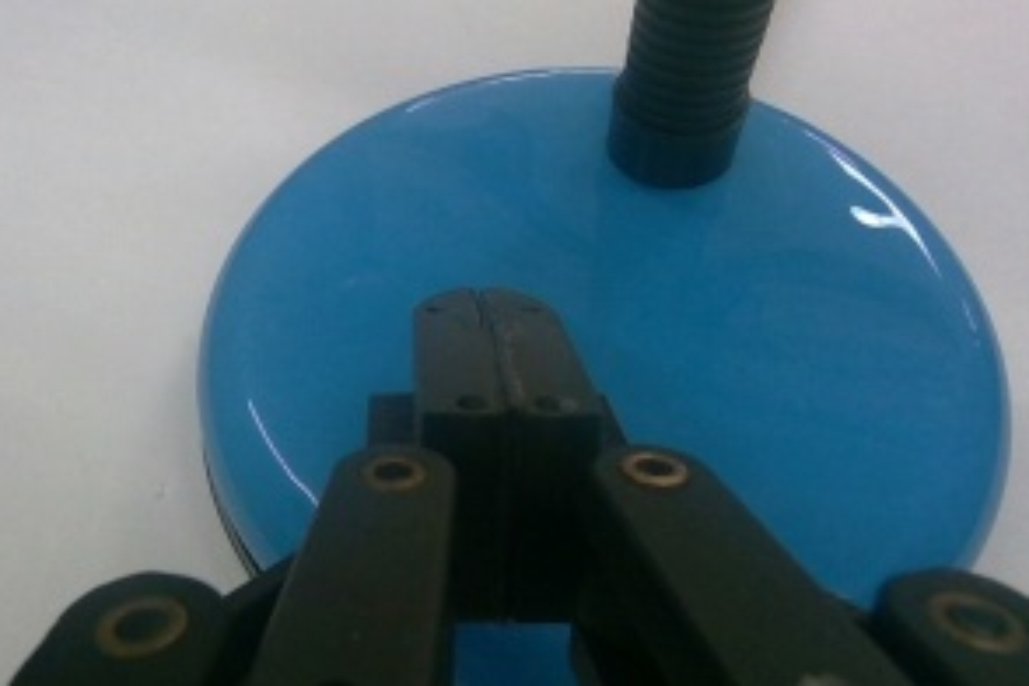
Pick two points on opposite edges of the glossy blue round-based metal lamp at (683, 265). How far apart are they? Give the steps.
True size ≈ 12.8 cm
Endpoints: (244, 237), (971, 284)
Apparent size = √((971 - 244)² + (284 - 237)²) = 729 px
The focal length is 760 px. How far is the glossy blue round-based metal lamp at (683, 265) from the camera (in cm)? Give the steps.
Distance = focal length × true size / apparent size = 760 × 12.8 / 729 = 13.3 cm
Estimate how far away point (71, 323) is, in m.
0.17
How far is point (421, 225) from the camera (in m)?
0.14
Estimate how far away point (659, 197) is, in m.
0.14
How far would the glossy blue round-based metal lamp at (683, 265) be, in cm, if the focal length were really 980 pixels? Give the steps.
Distance = focal length × true size / apparent size = 980 × 12.8 / 729 = 17.2 cm
